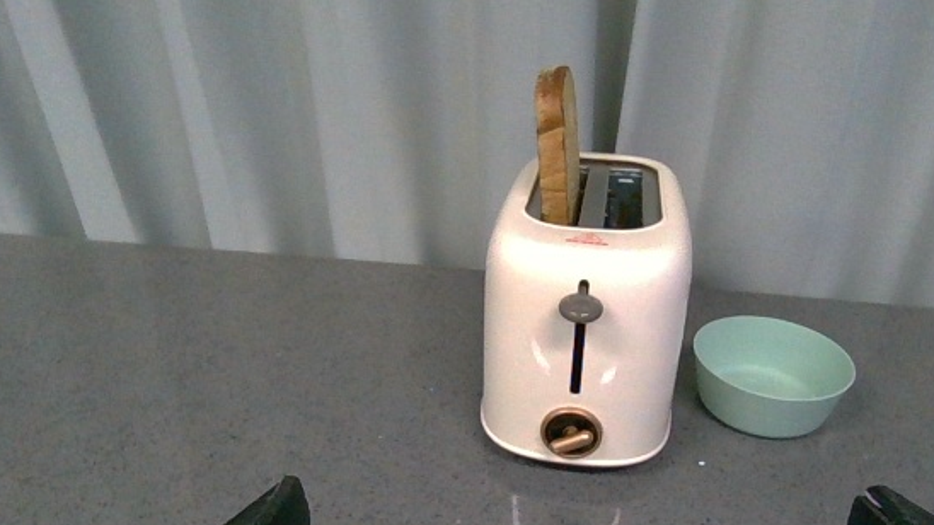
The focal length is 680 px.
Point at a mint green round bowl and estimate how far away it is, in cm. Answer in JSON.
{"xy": [774, 374], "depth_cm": 56.4}
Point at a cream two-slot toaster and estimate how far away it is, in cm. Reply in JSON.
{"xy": [580, 345], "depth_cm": 39.4}
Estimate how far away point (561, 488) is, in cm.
45.1
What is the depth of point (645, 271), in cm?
37.8
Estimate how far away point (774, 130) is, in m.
0.620
